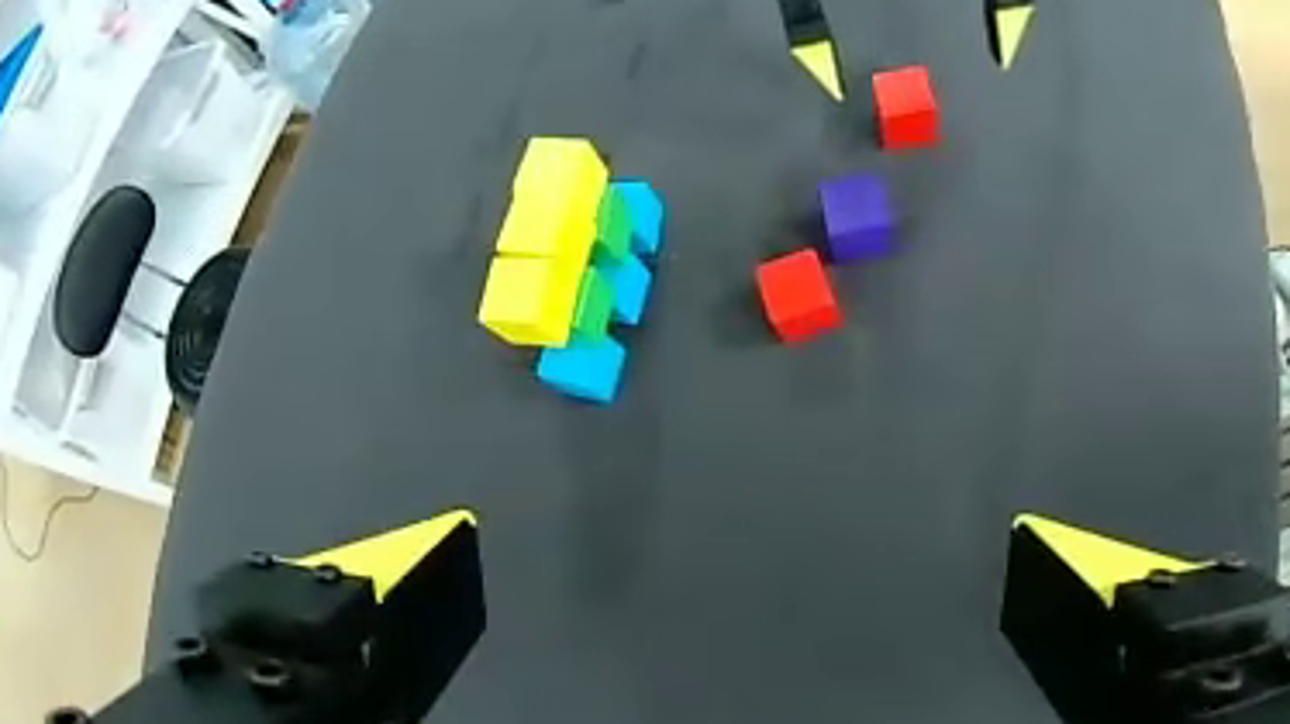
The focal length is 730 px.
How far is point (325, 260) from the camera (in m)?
0.456
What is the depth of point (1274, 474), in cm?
26.9
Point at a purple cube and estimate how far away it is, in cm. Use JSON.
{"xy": [857, 201], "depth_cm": 34.9}
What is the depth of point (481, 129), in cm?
47.2
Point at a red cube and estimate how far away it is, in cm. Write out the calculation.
Position in the image: (795, 280)
Endpoints: (784, 256), (810, 335)
Size in the image = √((810 - 784)² + (335 - 256)²) = 83 px
True size ≈ 3.9 cm
Depth = focal length · true size / size in the image = 730 · 3.9 / 83 = 34.3 cm
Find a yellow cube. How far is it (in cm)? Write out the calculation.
Position in the image: (526, 305)
Endpoints: (518, 344), (539, 260)
Size in the image = √((539 - 518)² + (344 - 260)²) = 87 px
True size ≈ 3.7 cm
Depth = focal length · true size / size in the image = 730 · 3.7 / 87 = 31.0 cm
